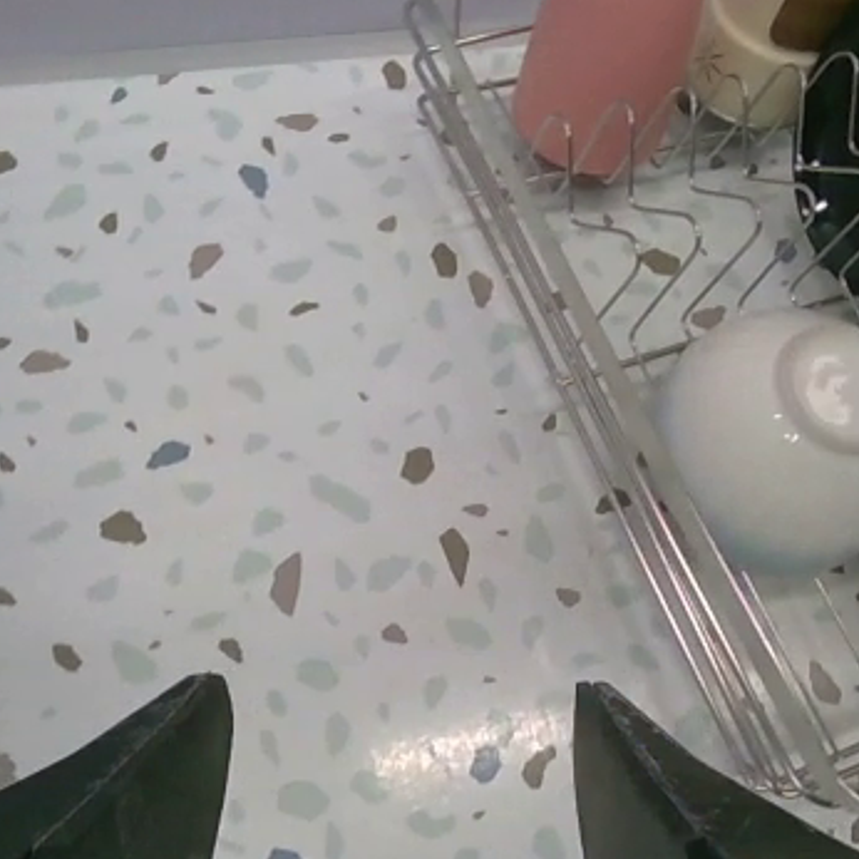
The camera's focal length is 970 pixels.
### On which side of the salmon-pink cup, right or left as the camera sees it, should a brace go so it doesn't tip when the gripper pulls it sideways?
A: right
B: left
B

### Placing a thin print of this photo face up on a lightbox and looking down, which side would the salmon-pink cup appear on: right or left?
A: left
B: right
B

